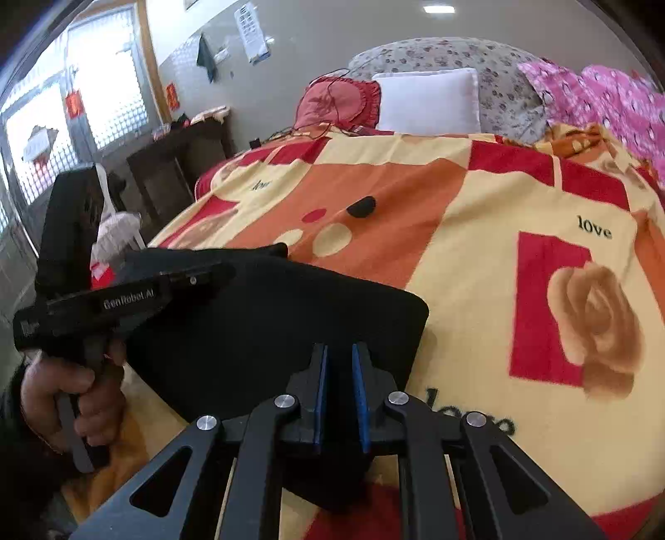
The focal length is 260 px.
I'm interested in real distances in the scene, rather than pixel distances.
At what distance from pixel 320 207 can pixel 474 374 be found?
251mm

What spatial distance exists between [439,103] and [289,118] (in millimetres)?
1100

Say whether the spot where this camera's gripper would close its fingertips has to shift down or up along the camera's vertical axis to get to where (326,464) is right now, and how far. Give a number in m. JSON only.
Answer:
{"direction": "down", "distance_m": 0.041}

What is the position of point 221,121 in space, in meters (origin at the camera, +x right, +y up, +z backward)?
(-0.869, 1.236, -1.507)

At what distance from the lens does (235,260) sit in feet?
0.62

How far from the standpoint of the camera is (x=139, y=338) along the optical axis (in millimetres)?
152

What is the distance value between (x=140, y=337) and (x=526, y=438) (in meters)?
0.26

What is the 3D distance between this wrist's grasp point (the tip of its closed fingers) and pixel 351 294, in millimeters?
35

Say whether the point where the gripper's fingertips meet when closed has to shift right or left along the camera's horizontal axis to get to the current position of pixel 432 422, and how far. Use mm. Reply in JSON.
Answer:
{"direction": "right", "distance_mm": 27}

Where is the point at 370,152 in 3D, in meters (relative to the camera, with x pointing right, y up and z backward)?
(0.051, 0.198, -0.343)

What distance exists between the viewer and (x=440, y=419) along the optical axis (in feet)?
0.23

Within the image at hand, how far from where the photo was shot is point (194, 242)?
32.5 centimetres

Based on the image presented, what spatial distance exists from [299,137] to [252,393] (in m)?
0.93

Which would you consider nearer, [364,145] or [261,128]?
[364,145]

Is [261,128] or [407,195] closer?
[407,195]

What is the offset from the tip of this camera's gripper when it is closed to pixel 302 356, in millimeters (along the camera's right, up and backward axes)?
(-19, 0, 0)

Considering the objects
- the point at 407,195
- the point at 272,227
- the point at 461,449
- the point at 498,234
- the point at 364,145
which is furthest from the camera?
the point at 364,145

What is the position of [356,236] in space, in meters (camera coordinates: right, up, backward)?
(0.018, 0.047, -0.239)

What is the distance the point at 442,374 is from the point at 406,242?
123mm

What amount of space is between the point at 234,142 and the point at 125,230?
1.07 m

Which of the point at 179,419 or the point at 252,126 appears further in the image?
the point at 252,126

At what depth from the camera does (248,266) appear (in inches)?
6.94

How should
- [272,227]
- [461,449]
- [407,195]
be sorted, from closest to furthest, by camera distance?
[461,449]
[407,195]
[272,227]

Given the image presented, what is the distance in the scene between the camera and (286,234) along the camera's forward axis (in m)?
0.27

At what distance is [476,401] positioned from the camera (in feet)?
0.36

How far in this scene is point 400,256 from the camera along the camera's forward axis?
0.21 meters

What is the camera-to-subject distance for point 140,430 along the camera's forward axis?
0.398 ft
